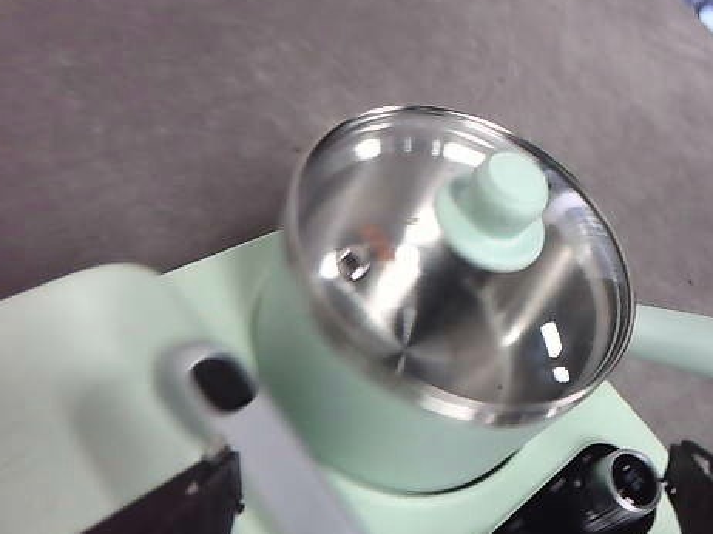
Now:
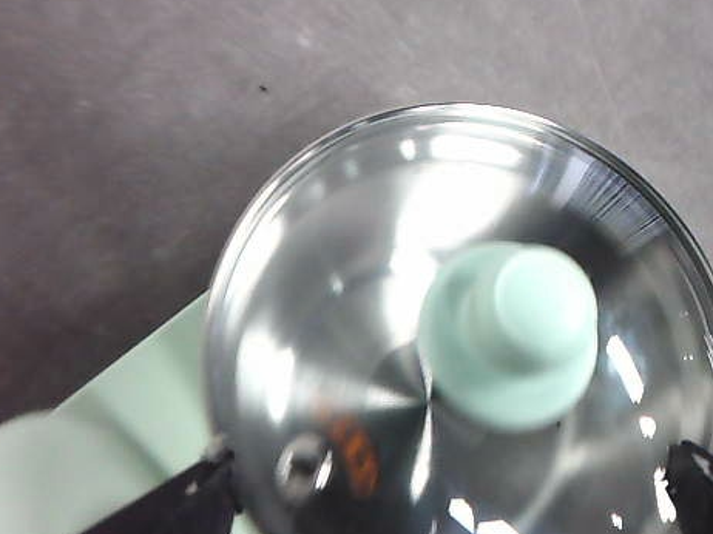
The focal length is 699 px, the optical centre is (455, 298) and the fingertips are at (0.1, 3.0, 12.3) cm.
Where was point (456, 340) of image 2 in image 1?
[456, 210]
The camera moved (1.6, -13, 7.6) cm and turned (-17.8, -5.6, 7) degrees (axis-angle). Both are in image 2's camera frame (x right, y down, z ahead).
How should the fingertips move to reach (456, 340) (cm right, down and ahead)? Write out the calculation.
Same point in image 1: (456, 210)
Lens distortion: small
With the camera's turn undone = (456, 210) rotated by (17.8, 5.6, -7) degrees = (502, -32)
Parallax in y = -32 − 340 = -372 px
Pixels from centre = -32 − 298 = -330 px
Depth = (focal length × move down − pixels from centre × move ahead) ÷ parallax = (699 × (-13) − (-330) × 7.6) ÷ (-372) = (-9087 − (-2508)) ÷ (-372) = -6579 ÷ (-372) = 17.7 cm
Right of the camera = (x − centre x) × depth ÷ focal length = (456 − 455) × 17.7 ÷ 699 = 0.0 cm
Down from the camera = (y − centre y) × depth ÷ focal length = (340 − 298) × 17.7 ÷ 699 = 1.1 cm
From the fingertips = (right, down, depth) − fingertips = (0.0, 1.1, 17.7) − (0.1, 3.0, 12.3) = (-0.1, -1.9, 5.4) cm
Between the fingers? no
